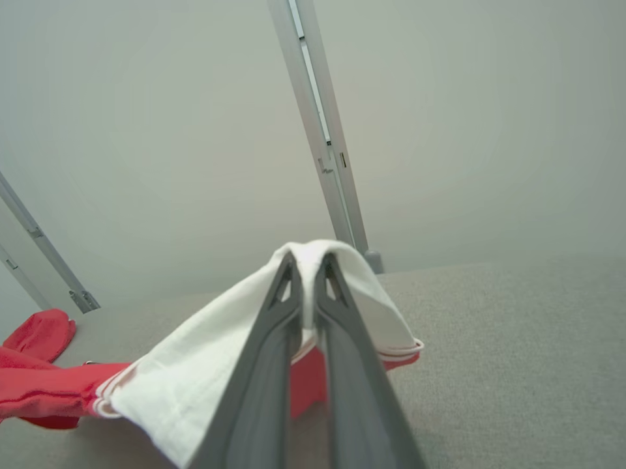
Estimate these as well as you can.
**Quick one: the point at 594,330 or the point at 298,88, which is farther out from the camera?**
the point at 298,88

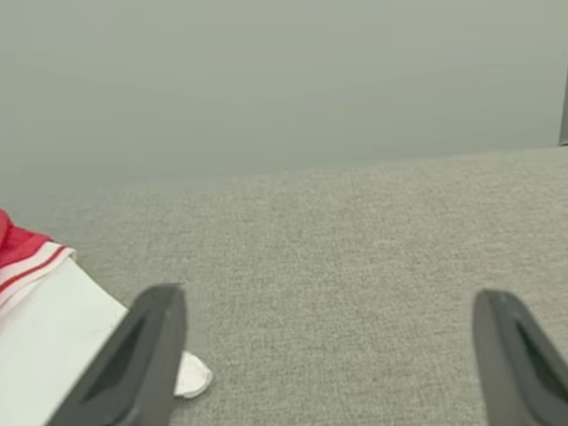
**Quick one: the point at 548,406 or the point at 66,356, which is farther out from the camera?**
the point at 66,356

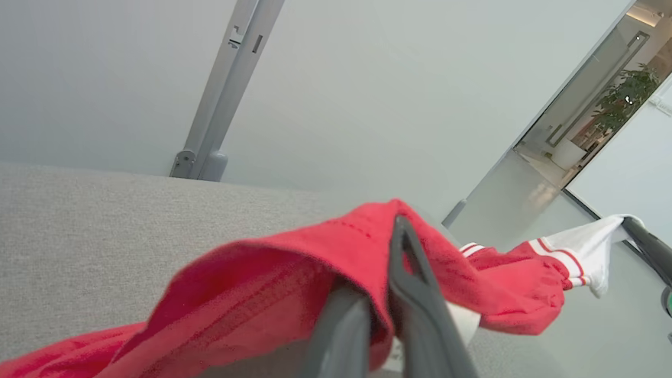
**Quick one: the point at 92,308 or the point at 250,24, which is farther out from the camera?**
the point at 250,24

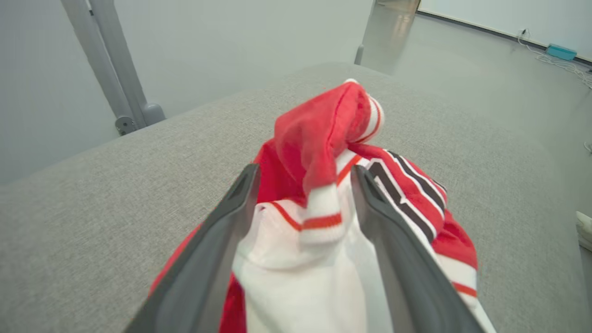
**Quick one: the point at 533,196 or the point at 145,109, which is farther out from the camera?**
the point at 145,109

